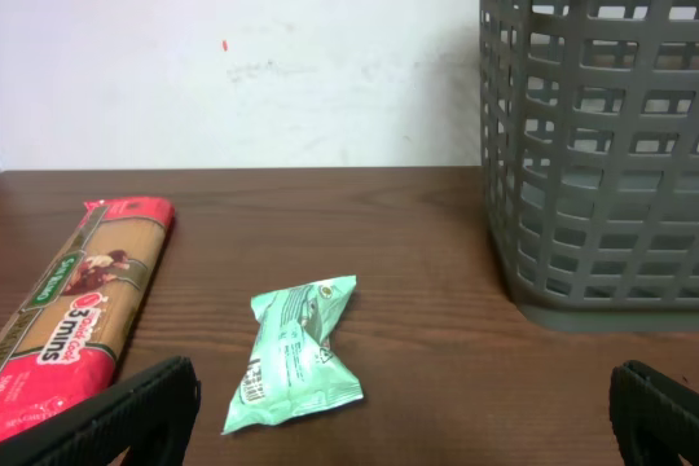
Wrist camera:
Someone behind the camera has a finger on the teal packet at [297, 381]. Should I tell them to slide it right or left to reach the red spaghetti packet at [56, 348]? Return JSON.
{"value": "left"}

To shift a digital zoom from framing the red spaghetti packet at [56, 348] to framing the teal packet at [297, 381], which horizontal direction must the view pan in the image, left or right? Return JSON.
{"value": "right"}

